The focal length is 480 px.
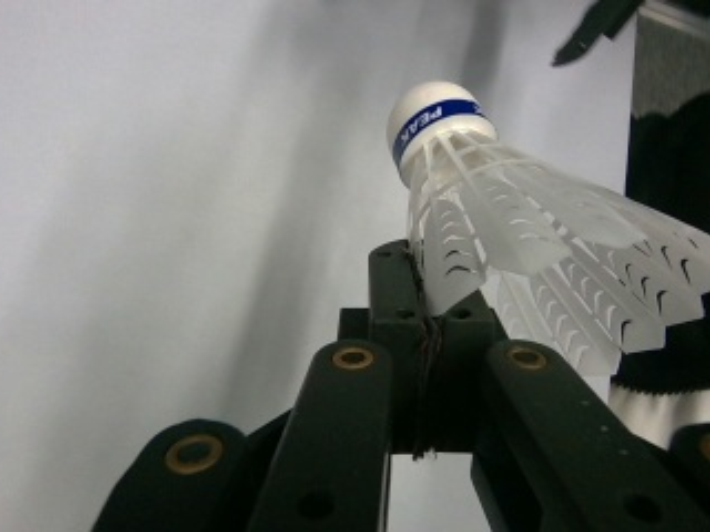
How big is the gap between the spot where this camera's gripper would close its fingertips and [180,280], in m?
0.125

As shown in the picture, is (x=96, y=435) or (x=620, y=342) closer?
(x=620, y=342)

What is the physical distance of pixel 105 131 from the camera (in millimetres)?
216

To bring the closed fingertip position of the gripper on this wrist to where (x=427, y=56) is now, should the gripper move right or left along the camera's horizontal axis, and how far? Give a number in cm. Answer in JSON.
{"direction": "right", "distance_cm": 2.6}

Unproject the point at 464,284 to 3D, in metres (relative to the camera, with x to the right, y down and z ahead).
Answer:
(0.019, 0.003, 0.081)

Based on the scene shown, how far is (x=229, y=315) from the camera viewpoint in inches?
8.02

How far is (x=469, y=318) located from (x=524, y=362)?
0.012m

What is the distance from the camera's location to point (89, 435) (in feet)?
0.606

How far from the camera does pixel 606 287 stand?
0.089m

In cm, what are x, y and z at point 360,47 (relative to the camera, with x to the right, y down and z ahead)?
(0.3, -11.3, 24.8)

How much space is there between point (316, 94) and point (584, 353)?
0.606ft

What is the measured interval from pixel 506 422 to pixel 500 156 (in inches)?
1.76

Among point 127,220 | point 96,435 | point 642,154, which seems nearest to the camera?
point 96,435

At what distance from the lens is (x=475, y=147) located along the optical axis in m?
0.086

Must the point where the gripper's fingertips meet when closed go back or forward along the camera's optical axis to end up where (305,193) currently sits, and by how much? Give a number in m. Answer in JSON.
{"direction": "forward", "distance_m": 0.109}

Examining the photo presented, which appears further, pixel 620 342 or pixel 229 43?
pixel 229 43

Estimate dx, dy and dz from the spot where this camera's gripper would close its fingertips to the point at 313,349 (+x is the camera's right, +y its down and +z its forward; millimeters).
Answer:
(-30, 28, 92)

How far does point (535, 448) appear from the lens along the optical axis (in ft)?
0.187

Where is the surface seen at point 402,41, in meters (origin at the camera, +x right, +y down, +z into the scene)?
(0.025, -0.119, 0.253)

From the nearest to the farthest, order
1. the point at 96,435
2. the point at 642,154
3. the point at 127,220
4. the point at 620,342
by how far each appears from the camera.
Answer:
the point at 620,342, the point at 96,435, the point at 127,220, the point at 642,154

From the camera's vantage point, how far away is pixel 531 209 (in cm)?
7.7

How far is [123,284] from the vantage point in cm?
20.1

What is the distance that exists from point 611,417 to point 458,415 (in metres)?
0.029

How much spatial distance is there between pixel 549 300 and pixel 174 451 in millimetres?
78

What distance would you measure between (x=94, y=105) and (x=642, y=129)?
0.308 metres

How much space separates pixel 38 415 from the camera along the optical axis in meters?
0.184

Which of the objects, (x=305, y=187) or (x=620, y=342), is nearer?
(x=620, y=342)
